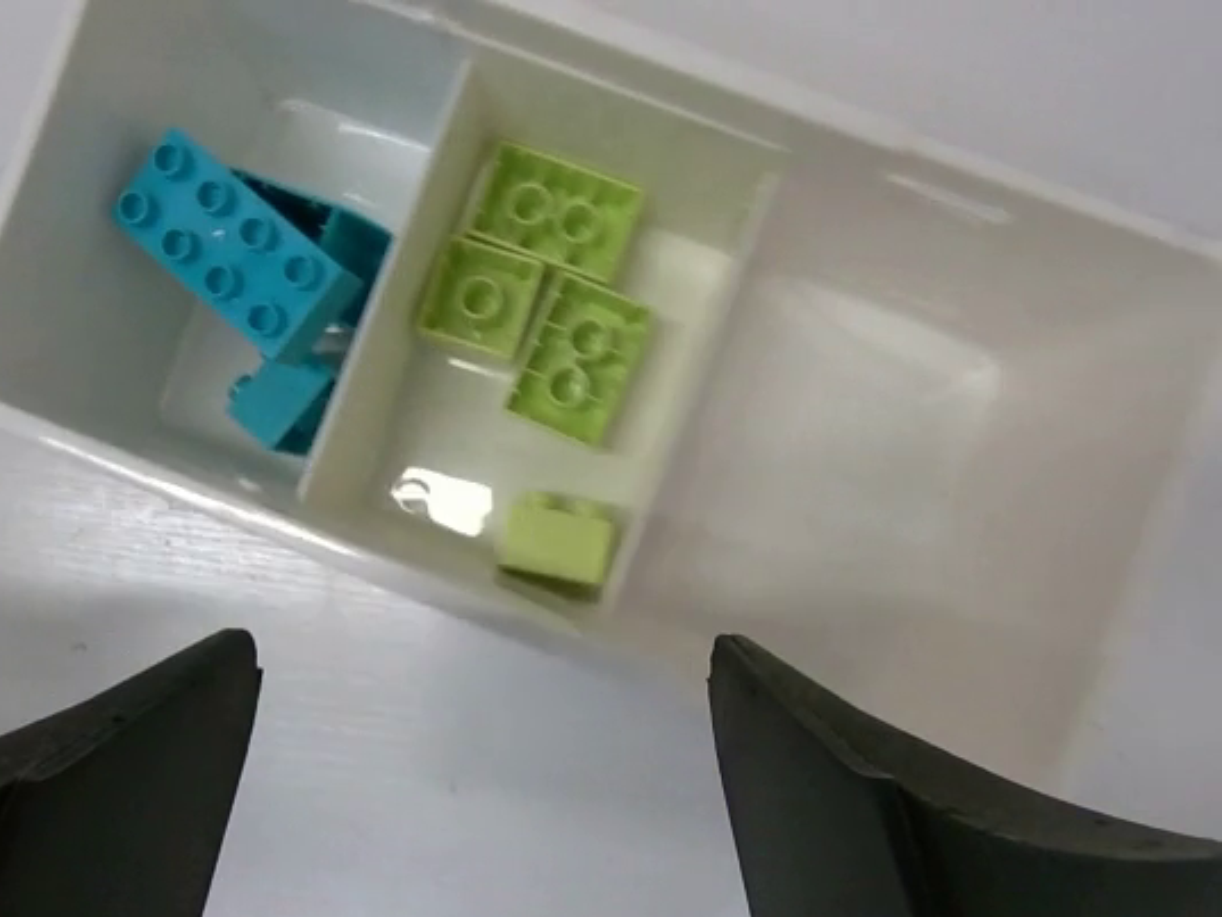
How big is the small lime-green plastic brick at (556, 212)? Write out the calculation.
True size ≈ 4.7 cm
Edges: (485, 187), (629, 238)
Size in the image = √((629 - 485)² + (238 - 187)²) = 153 px
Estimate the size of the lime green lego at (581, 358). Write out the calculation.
True size ≈ 4.6 cm
Edges: (555, 430), (608, 289)
Size in the image = √((608 - 555)² + (430 - 289)²) = 151 px
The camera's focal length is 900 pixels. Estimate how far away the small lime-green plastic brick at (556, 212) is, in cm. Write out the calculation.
Depth = focal length · true size / size in the image = 900 · 4.7 / 153 = 27.6 cm
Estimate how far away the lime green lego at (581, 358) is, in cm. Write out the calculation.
Depth = focal length · true size / size in the image = 900 · 4.6 / 151 = 27.4 cm
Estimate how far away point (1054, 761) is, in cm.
20.7
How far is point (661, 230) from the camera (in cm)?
29.3
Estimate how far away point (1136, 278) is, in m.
0.22
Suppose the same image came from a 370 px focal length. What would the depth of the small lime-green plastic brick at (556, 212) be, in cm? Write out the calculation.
Depth = focal length · true size / size in the image = 370 · 4.7 / 153 = 11.4 cm
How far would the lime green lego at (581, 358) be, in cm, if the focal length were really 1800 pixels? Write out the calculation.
Depth = focal length · true size / size in the image = 1800 · 4.6 / 151 = 54.8 cm
